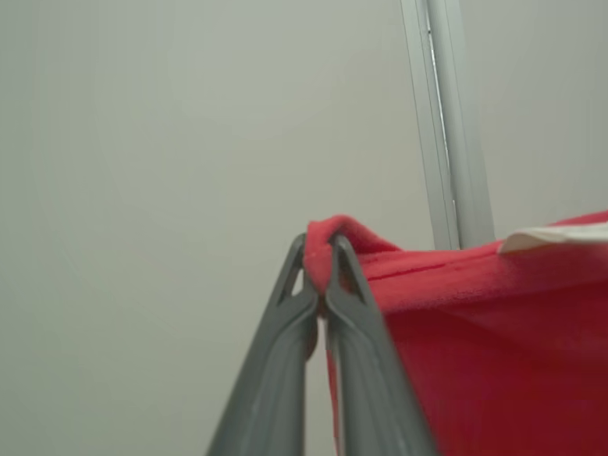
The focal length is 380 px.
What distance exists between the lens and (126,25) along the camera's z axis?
45.5cm

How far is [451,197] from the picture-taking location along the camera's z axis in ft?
1.42

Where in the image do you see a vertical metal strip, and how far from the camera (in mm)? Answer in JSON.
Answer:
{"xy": [445, 107], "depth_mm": 441}

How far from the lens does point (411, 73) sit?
442mm

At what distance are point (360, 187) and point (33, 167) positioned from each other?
0.38 metres

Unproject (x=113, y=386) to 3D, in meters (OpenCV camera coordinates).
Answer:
(-0.206, 0.171, 0.423)

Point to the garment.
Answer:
(574,340)

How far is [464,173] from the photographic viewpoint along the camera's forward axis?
1.419 ft

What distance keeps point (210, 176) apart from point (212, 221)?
0.169 feet

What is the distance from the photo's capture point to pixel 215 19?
453 mm

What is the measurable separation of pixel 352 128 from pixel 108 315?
346 millimetres

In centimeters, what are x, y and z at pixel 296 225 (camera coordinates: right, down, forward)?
(-0.9, -0.4, 43.4)

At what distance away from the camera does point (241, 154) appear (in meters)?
0.44

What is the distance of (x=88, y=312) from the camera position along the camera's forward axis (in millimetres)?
432

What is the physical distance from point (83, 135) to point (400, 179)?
14.53 inches

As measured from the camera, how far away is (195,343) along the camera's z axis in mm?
425
